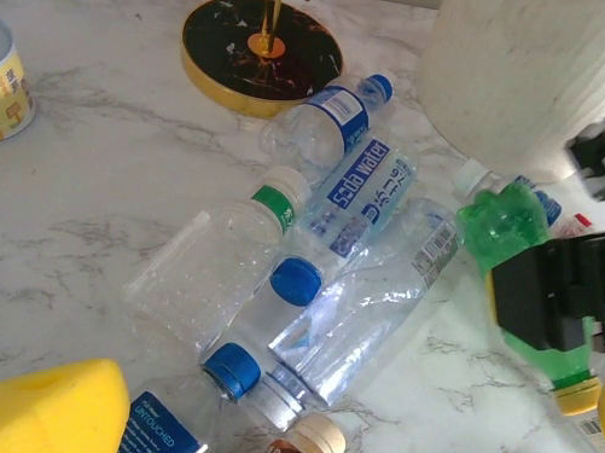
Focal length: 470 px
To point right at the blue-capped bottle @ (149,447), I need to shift 10.3 centimeters to the left and 12.6 centimeters down.
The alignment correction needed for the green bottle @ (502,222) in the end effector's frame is 10.4 centimeters to the right and 9.2 centimeters down.
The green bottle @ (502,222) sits 28.6 centimeters from the gripper's fingertips.
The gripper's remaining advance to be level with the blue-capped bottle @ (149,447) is 7.7 centimeters.
